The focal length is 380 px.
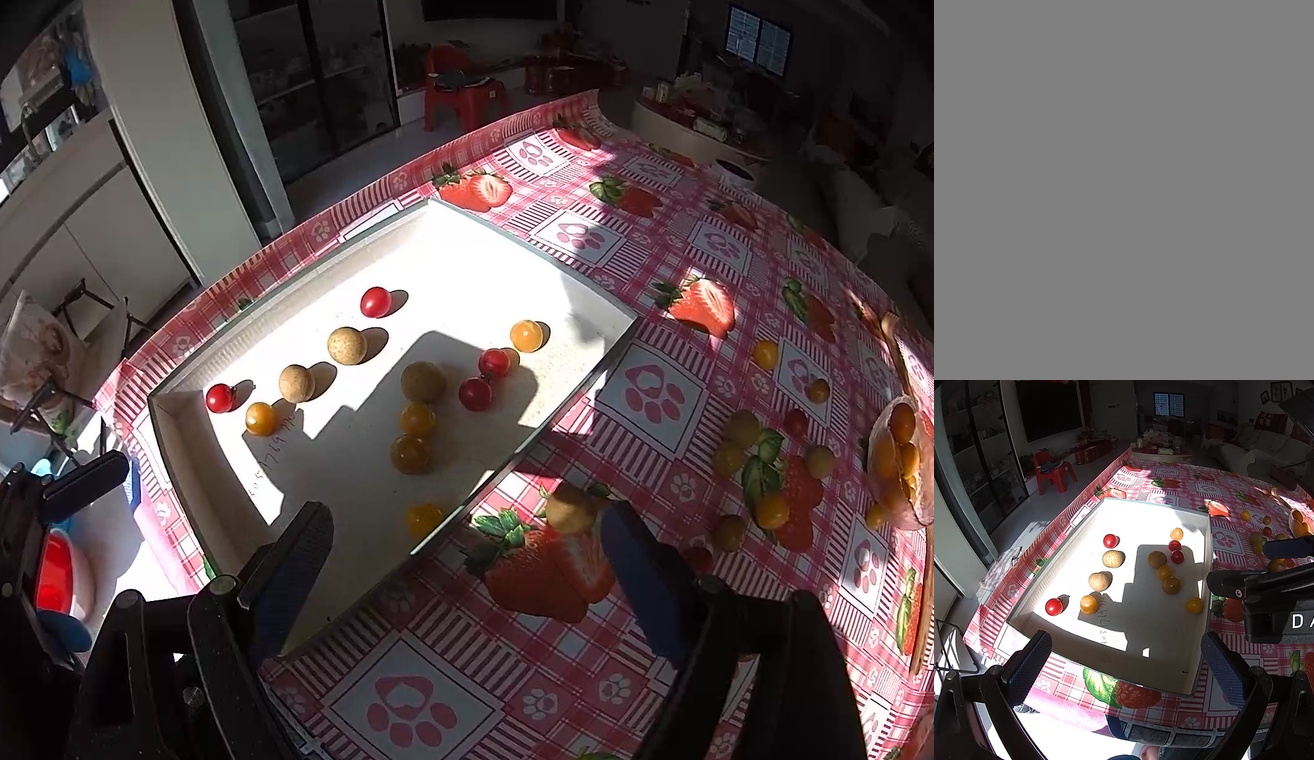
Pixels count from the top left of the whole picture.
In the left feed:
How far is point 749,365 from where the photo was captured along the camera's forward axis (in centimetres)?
24.3

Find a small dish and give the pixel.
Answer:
(925,508)

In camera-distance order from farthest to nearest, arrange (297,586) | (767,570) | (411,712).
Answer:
1. (767,570)
2. (411,712)
3. (297,586)

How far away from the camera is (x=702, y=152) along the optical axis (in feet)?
3.819

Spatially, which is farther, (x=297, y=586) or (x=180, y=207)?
(x=180, y=207)

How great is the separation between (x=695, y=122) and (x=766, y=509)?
172.1 cm

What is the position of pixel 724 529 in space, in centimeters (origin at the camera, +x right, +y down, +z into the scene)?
(14.6, 8.2, 16.6)

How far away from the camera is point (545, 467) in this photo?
0.209m

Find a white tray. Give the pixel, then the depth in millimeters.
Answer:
(167, 441), 198 millimeters

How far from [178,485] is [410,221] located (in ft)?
0.874

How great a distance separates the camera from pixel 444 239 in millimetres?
306

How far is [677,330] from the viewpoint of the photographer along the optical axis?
0.858ft

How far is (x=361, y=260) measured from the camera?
290 millimetres

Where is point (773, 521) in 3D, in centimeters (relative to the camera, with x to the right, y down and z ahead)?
(18.8, 8.2, 16.2)

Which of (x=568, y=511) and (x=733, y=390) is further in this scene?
(x=733, y=390)

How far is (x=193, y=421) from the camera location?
0.226 metres

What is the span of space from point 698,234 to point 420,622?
0.437 metres

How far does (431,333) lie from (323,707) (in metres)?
0.244

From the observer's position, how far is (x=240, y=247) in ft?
3.847
